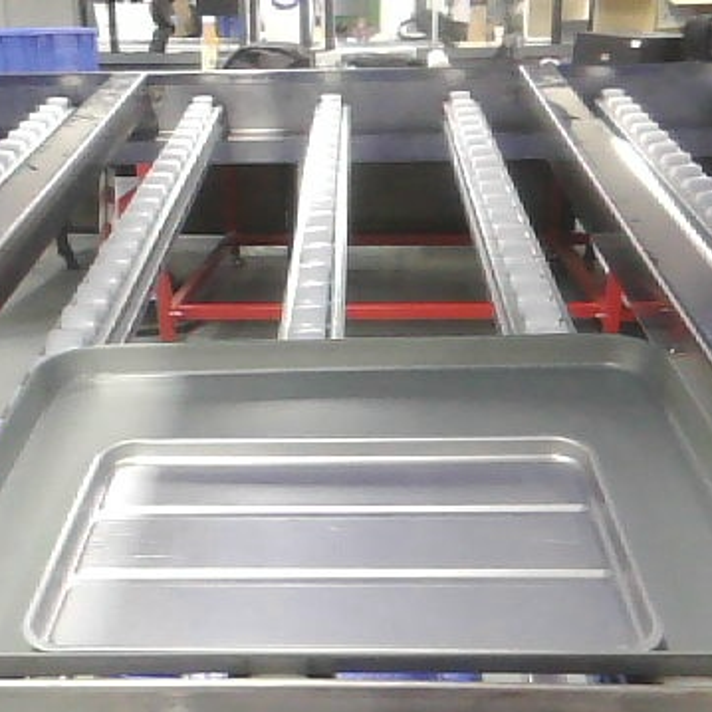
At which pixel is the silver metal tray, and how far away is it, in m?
(199, 504), 0.440 m
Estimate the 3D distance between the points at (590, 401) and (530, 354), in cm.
5.0
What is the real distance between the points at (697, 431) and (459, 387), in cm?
12.5
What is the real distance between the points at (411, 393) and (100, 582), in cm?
21.1
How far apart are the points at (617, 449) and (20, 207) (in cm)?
50.1
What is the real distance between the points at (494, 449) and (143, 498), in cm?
16.6
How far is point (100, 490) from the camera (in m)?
0.449
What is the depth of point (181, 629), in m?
0.371
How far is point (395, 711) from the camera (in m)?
0.325
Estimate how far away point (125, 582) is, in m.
0.397
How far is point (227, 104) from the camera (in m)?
1.159
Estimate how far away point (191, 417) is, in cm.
51.5
